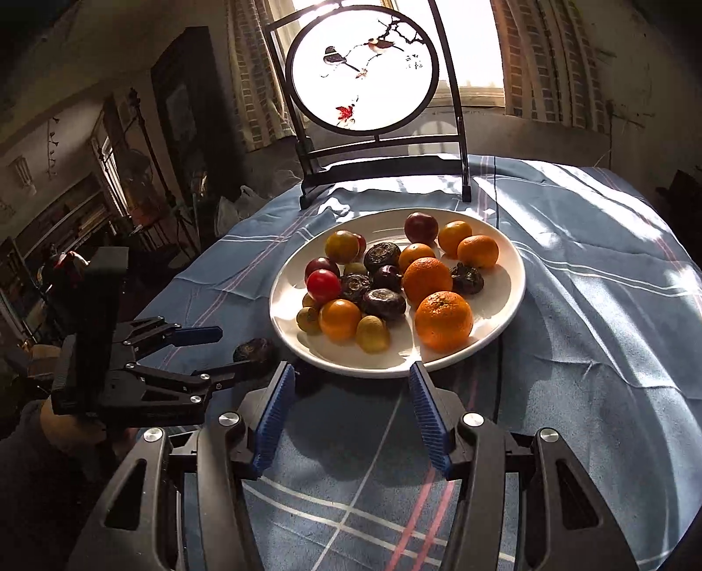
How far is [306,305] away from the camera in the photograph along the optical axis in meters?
0.260

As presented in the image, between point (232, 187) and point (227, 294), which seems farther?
point (232, 187)

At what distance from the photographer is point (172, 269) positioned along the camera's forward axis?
224.1 cm

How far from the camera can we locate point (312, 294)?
0.801ft

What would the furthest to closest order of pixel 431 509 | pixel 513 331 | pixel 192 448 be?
pixel 513 331 > pixel 431 509 > pixel 192 448

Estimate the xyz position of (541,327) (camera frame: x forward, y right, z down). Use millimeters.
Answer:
(195, 165, 25)

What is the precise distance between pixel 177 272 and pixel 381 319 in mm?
2534

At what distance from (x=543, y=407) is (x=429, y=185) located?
0.483m

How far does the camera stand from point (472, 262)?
0.246 metres

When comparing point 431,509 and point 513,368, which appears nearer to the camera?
point 431,509

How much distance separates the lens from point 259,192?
1371 mm

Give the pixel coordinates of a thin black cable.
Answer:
[498, 210]

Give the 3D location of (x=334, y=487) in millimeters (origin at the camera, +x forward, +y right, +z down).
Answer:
(145, -13, 123)

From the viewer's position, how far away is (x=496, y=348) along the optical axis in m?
0.194

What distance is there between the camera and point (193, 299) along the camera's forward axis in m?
0.375

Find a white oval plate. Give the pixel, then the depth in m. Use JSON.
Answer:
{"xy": [504, 277], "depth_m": 0.227}

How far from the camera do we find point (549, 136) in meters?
0.720

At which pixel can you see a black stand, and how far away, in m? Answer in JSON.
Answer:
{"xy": [364, 70], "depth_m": 0.382}

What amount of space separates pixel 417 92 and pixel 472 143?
0.716m

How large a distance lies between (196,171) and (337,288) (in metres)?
1.782
